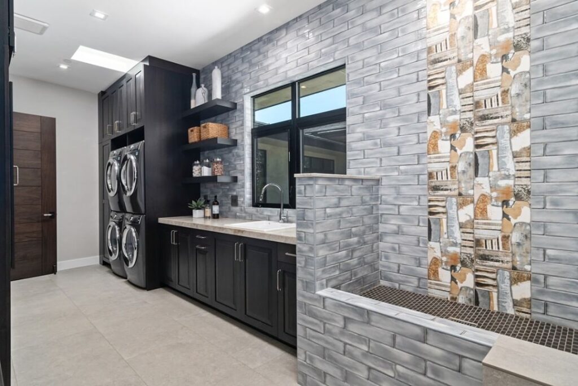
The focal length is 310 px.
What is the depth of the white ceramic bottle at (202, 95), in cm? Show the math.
Edge pixels: (201, 84), (201, 104)
Actual size ≈ 25.9 cm
Apparent size = 104 − 84 = 20 px
Depth = focal length × actual size ÷ apparent size = 310 × 25.9 ÷ 20 = 401.4 cm
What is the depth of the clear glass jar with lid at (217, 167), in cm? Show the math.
Edge pixels: (218, 157), (218, 175)
Actual size ≈ 22.3 cm
Apparent size = 175 − 157 = 18 px
Depth = focal length × actual size ÷ apparent size = 310 × 22.3 ÷ 18 = 384.1 cm
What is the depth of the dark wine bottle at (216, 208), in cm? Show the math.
Edge pixels: (215, 195), (215, 218)
Actual size ≈ 28.4 cm
Apparent size = 218 − 195 = 23 px
Depth = focal length × actual size ÷ apparent size = 310 × 28.4 ÷ 23 = 382.8 cm
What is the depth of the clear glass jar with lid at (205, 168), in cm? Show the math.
Edge pixels: (206, 158), (206, 176)
Actual size ≈ 22.0 cm
Apparent size = 176 − 158 = 18 px
Depth = focal length × actual size ÷ apparent size = 310 × 22.0 ÷ 18 = 378.9 cm
